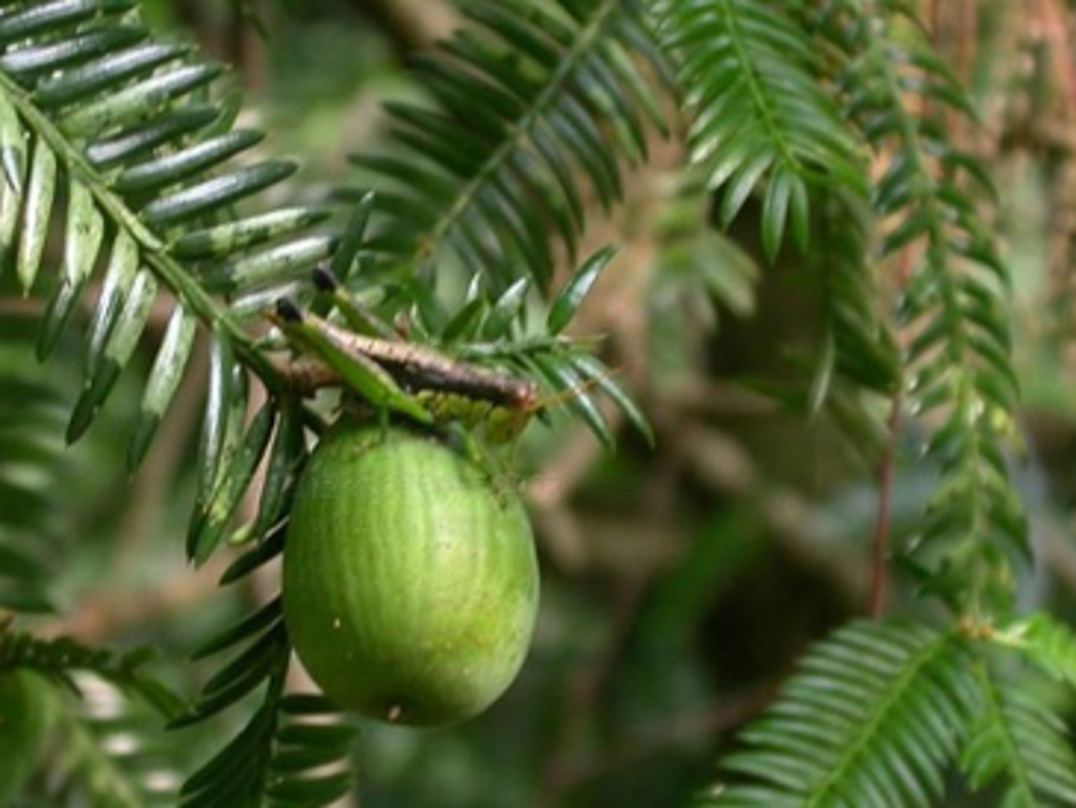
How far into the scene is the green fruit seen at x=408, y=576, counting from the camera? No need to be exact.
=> The green fruit seen at x=408, y=576 sits about 0.32 meters away.
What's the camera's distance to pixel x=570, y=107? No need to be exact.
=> It's about 0.42 meters away.
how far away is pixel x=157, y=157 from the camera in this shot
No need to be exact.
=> It's roughly 0.35 meters from the lens.
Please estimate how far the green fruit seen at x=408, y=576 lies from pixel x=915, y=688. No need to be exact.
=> It's about 0.09 meters.
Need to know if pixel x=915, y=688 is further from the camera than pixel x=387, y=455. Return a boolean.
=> True
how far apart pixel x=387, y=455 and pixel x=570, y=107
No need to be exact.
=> Best guess: 0.11 meters.
